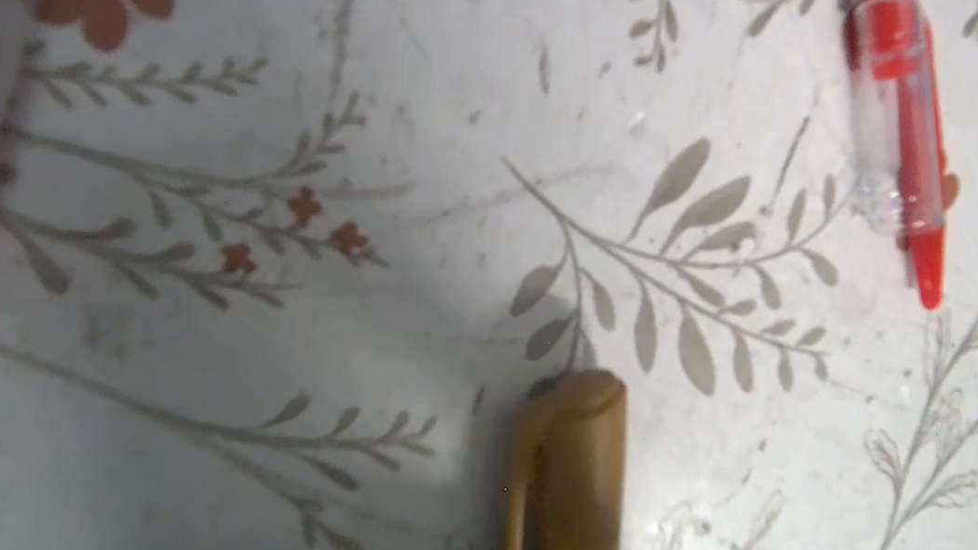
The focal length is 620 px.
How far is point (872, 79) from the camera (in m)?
0.10
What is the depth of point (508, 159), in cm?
8.7
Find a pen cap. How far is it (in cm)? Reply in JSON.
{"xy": [897, 166], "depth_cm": 10.5}
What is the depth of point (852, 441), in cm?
11.7
